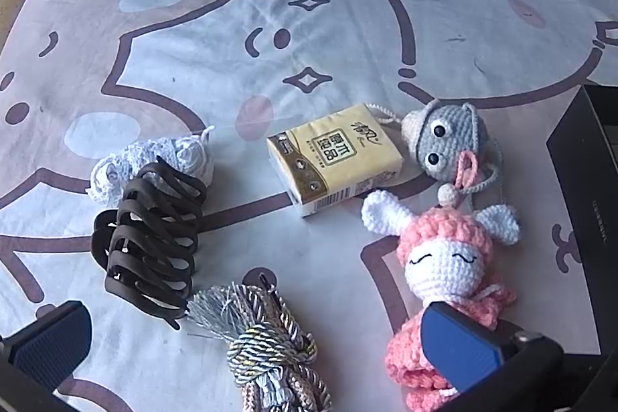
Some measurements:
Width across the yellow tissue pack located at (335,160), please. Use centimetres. I'd estimate 7.9cm.
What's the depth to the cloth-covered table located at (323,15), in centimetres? It's 42.5cm away.
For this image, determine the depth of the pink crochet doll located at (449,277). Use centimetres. That's 25.3cm.
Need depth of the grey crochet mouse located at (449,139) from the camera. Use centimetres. Close to 29.7cm.
